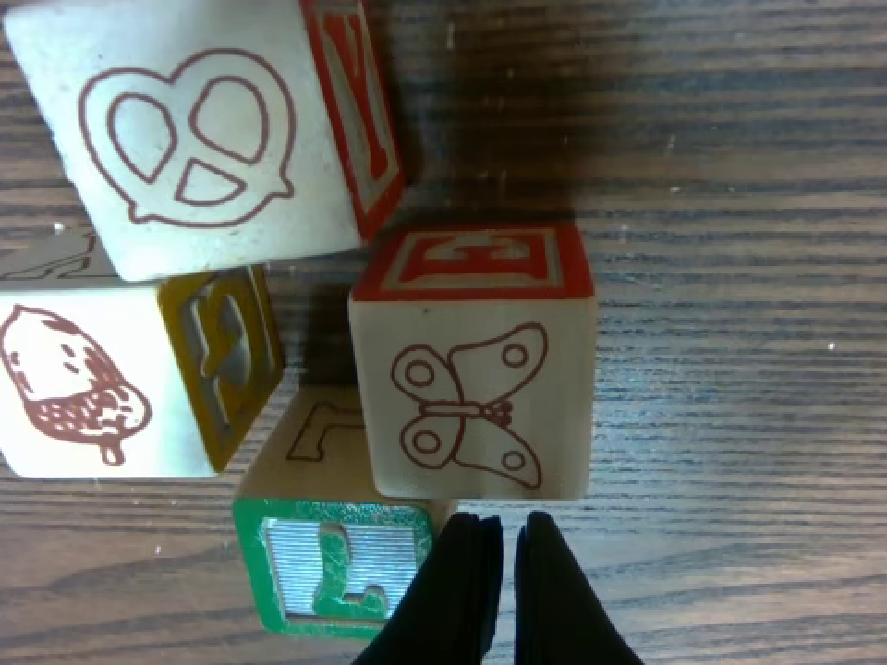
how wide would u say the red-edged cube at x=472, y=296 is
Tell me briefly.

About 29 millimeters.

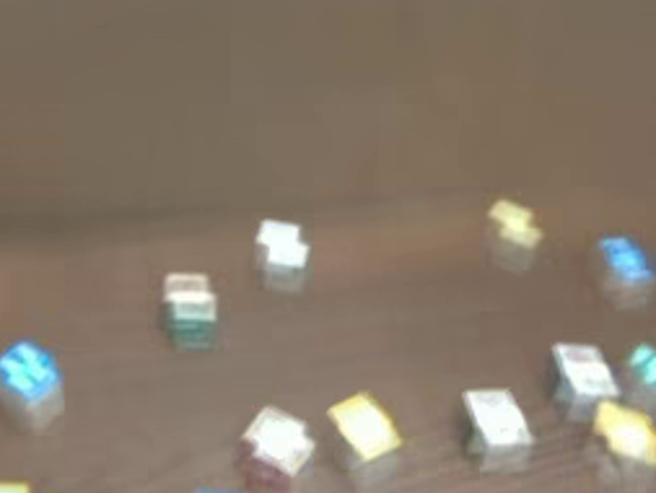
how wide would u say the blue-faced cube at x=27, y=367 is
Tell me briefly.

About 55 millimeters.

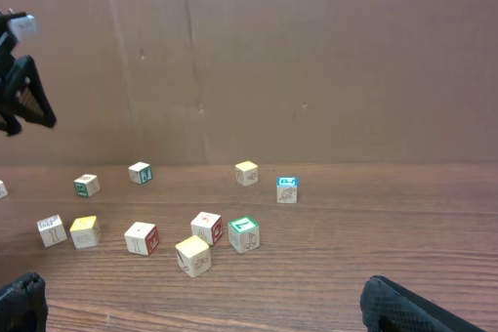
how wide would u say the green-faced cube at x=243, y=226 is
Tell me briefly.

About 36 millimeters.

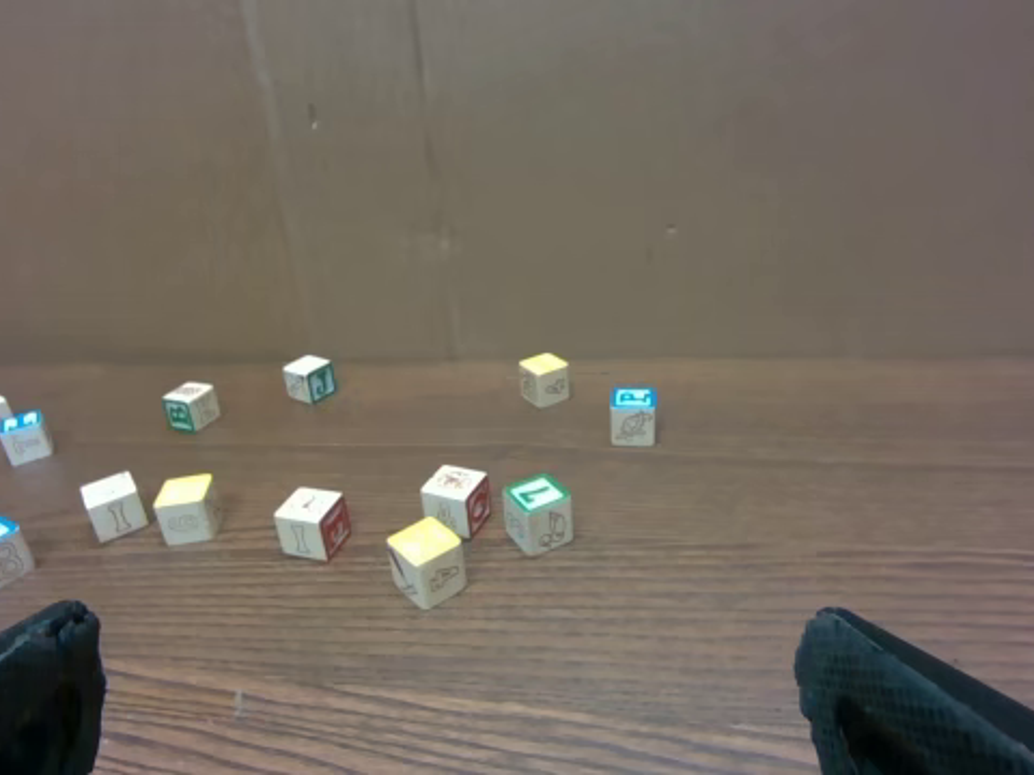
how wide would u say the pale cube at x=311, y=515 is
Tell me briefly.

About 45 millimeters.

